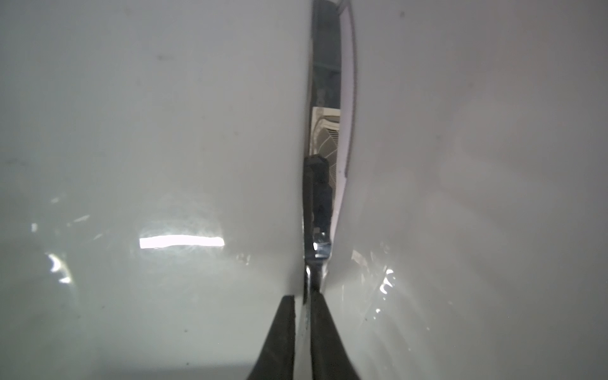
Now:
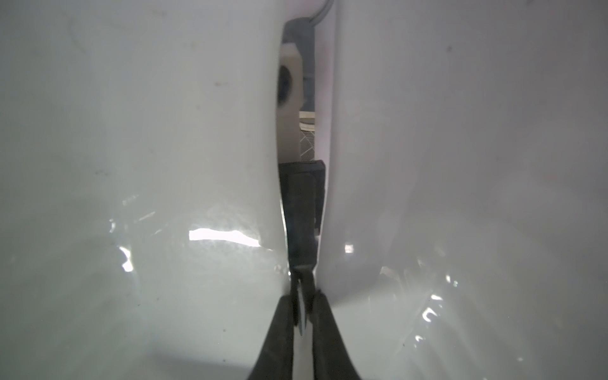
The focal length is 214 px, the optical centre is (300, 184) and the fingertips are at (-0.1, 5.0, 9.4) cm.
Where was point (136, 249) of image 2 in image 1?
[71, 258]
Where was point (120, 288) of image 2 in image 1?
[53, 299]
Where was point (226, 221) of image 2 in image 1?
[181, 220]
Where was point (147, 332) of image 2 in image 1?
[92, 347]
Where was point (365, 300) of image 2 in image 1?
[339, 288]
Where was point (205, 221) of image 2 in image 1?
[154, 223]
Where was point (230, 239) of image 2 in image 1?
[187, 242]
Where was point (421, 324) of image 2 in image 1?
[379, 297]
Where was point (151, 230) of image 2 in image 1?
[89, 235]
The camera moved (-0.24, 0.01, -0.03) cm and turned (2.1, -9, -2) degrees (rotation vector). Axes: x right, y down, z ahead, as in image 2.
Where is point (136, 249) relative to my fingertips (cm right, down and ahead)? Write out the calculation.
Same point in image 1: (71, 258)
Lens distortion: small
With the camera's turn undone = (71, 258) rotated by (-2.1, 9, 2) degrees = (129, 250)
Parallax in x = 129 - 136 = -7 px, too small to triangulate
Estimated depth ≈ 8.2 cm
Right of the camera = (x - centre x) · depth / focal length = (136 - 300) · 8.2 / 214 = -6.3 cm
Down from the camera = (y - centre y) · depth / focal length = (249 - 184) · 8.2 / 214 = 2.5 cm
Offset = (right, down, depth) - fingertips = (-6.3, 2.5, 8.2) - (-0.1, 5.0, 9.4) = (-6.2, -2.5, -1.2) cm
Would closing now pinch that exact spot? no
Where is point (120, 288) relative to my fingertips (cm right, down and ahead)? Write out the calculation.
Same point in image 1: (53, 299)
Lens distortion: small
With the camera's turn undone = (53, 299) rotated by (-2.1, 9, 2) degrees = (113, 284)
Parallax in x = 113 - 120 = -7 px, too small to triangulate
Estimated depth ≈ 9.0 cm
Right of the camera ≈ -7.6 cm
Down from the camera ≈ 4.1 cm
Offset = (right, down, depth) - fingertips = (-7.6, 4.1, 9.0) - (-0.1, 5.0, 9.4) = (-7.5, -0.9, -0.4) cm
Would closing now pinch that exact spot? no
